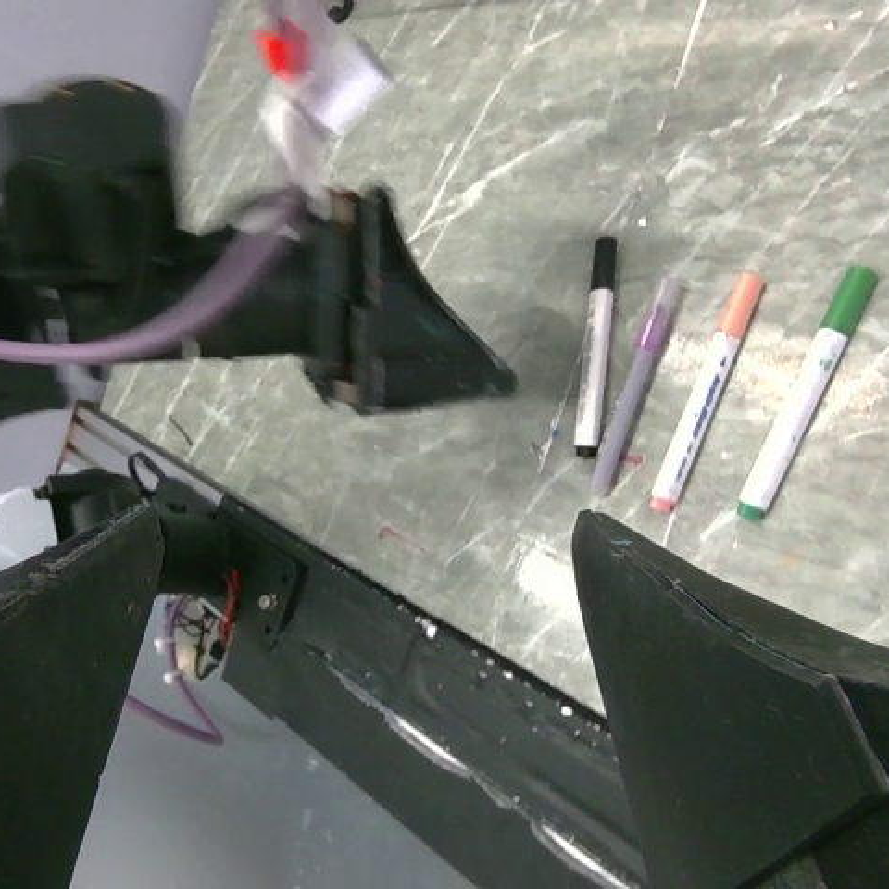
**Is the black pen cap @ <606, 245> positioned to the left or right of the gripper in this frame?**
The black pen cap @ <606, 245>? right.

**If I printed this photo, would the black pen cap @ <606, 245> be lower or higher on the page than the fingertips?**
In the photo, the black pen cap @ <606, 245> appears higher than the fingertips.

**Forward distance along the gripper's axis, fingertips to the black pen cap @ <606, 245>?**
About 25.9 centimetres, forward only.

